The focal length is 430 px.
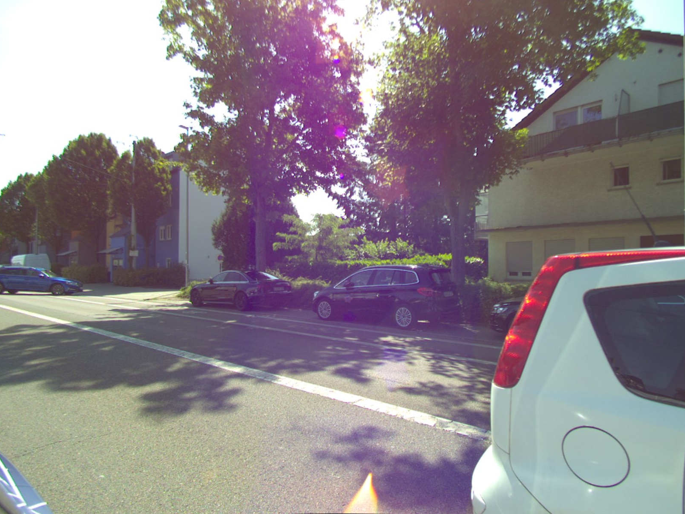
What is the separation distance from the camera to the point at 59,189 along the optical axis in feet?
121

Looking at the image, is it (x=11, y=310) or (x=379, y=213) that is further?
(x=379, y=213)

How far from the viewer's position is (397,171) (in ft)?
43.3

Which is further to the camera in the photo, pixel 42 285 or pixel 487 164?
pixel 42 285

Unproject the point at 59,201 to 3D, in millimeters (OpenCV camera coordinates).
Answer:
(-24148, -4595, 36377)

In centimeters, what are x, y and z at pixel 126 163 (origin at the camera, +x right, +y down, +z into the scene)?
(-1620, -683, 3207)

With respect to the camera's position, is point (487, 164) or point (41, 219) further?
point (41, 219)

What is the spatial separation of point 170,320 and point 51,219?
4255cm

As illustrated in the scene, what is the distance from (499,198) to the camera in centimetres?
2036

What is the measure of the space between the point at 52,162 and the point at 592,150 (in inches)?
1669

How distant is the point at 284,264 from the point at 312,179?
23.2 ft

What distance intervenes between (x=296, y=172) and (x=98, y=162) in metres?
27.5

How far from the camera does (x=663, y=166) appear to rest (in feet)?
51.4

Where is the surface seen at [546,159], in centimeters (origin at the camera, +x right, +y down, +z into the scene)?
(842, -389, 1761)

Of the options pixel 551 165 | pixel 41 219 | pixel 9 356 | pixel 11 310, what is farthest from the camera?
pixel 41 219

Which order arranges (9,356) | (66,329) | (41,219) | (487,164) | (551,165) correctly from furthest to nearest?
1. (41,219)
2. (551,165)
3. (487,164)
4. (66,329)
5. (9,356)

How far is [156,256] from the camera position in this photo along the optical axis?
37.0m

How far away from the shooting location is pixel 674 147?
601 inches

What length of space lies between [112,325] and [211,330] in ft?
8.70

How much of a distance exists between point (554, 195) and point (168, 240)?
96.8 ft

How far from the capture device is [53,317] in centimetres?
1227

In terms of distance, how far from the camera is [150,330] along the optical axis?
32.1 feet

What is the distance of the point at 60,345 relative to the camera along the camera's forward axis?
775 cm
